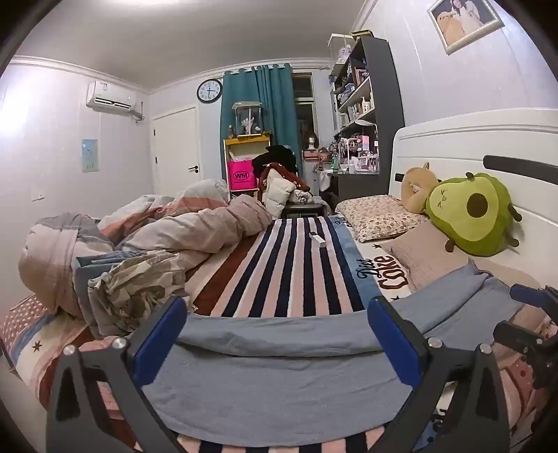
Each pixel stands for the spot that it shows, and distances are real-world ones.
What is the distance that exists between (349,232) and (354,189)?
56.4 centimetres

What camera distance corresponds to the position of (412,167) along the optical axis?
3.606 feet

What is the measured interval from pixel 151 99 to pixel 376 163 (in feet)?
12.047

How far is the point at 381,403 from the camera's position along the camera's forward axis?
231mm

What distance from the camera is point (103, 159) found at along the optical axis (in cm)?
195.1

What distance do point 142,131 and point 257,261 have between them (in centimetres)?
335.3

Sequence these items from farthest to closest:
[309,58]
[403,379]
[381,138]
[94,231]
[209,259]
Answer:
[309,58], [381,138], [209,259], [94,231], [403,379]

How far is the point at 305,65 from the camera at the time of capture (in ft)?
8.066

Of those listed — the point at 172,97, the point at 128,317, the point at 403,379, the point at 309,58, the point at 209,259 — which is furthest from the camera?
the point at 172,97

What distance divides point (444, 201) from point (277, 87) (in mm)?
2850

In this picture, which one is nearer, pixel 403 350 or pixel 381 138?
pixel 403 350

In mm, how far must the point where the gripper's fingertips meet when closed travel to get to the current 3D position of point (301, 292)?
509

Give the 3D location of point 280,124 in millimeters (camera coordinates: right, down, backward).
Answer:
(44, -1542, -2731)

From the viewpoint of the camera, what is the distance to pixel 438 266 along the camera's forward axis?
1.595 feet

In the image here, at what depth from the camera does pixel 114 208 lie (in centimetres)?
224.7

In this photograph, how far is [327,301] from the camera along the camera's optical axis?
55.7 centimetres

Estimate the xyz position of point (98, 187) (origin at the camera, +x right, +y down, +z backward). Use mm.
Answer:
(-2223, -581, -1930)

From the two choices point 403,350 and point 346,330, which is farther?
point 346,330

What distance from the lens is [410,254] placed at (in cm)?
61.7

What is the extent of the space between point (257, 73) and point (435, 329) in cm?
343.8

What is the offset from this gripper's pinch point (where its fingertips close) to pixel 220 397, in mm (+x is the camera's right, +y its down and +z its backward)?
(-96, 242, -146)

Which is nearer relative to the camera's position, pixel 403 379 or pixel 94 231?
pixel 403 379

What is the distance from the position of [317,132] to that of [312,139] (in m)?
0.141

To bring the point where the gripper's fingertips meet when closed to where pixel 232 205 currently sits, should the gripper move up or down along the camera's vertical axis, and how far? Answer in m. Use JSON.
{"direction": "up", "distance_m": 0.178}

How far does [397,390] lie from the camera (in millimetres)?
245

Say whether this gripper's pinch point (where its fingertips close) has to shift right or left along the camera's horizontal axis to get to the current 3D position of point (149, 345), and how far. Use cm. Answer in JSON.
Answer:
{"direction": "left", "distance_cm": 5.4}

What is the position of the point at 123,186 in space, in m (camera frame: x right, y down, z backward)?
(-2.184, -0.680, -2.427)
